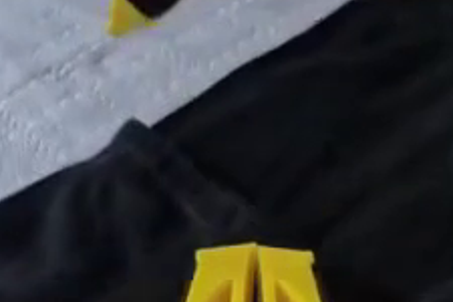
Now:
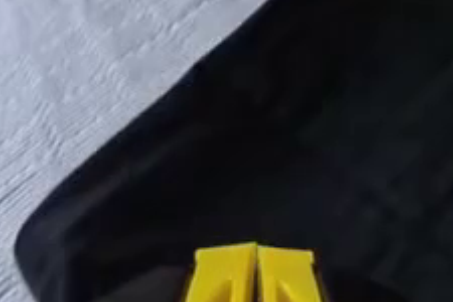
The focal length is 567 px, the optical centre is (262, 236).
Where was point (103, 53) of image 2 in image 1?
out of view
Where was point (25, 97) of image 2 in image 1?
out of view
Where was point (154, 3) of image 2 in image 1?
out of view
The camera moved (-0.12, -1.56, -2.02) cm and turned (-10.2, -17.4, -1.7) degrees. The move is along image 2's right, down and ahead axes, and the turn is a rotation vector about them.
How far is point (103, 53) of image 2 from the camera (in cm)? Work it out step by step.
Same point in image 1: out of view, so can't triangulate
Estimated depth ≈ 65.4 cm
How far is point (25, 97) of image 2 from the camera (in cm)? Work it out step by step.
Same point in image 1: out of view, so can't triangulate
Estimated depth ≈ 66.5 cm
